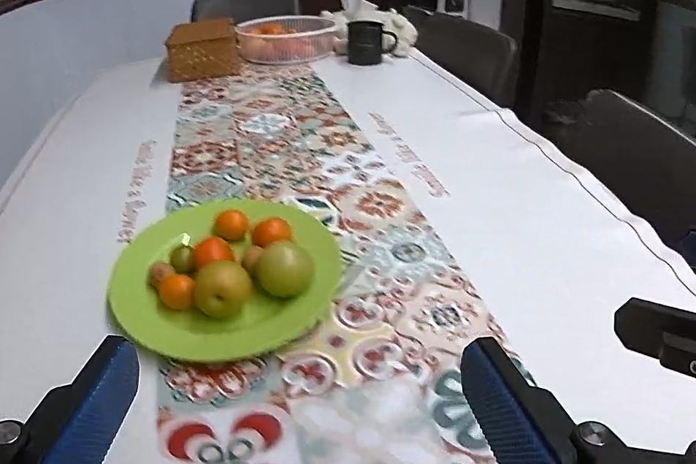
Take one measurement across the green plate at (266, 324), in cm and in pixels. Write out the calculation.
Physical span ≈ 21.6 cm
Edge pixels: (110, 308), (339, 253)
Apparent span = √((339 - 110)² + (308 - 253)²) = 236 px
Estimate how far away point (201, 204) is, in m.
0.50
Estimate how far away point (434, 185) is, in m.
0.55
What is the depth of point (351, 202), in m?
0.52
